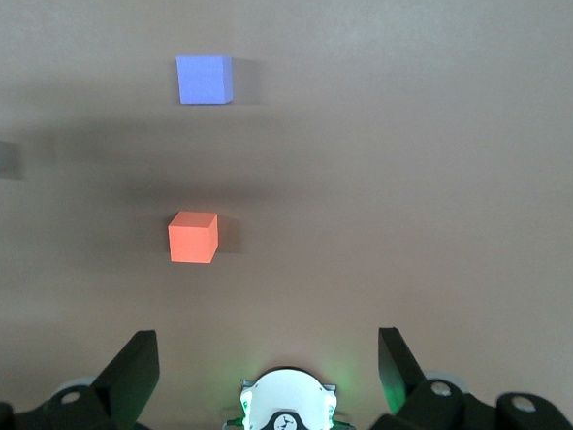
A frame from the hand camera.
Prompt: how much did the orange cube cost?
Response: can't tell from a photo

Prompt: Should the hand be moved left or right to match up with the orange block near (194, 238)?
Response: left

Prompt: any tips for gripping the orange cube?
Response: grip opposite sides, squeeze lightly

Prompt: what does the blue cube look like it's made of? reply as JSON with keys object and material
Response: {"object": "blue cube", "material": "looks like foam"}

